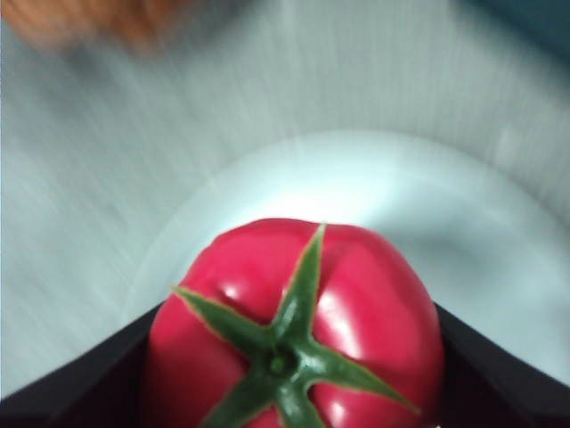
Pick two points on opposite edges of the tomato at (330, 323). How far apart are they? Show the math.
True size ≈ 6.6 cm
Opposite edges: (153, 323), (437, 323)
Size in pixels = 437 - 153 = 284 px
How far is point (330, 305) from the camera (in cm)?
8.5
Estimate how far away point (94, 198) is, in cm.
22.0
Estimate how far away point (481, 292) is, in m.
0.153
